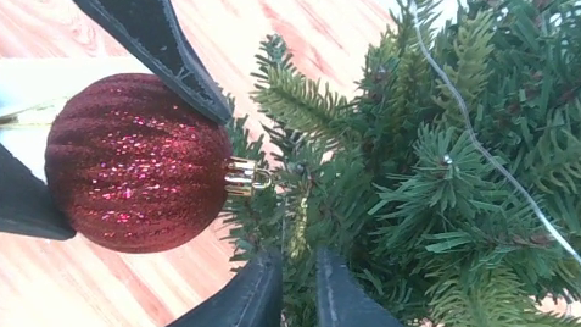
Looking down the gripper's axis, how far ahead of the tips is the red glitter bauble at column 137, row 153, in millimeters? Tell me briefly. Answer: That'd be 22 mm.
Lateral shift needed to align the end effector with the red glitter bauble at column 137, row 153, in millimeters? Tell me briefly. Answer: Just about 46 mm to the left.
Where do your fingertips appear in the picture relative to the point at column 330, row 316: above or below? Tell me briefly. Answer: The fingertips appear above the point at column 330, row 316 in the picture.
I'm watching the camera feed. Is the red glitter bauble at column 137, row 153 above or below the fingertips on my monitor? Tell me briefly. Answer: The red glitter bauble at column 137, row 153 appears above the fingertips in the picture.
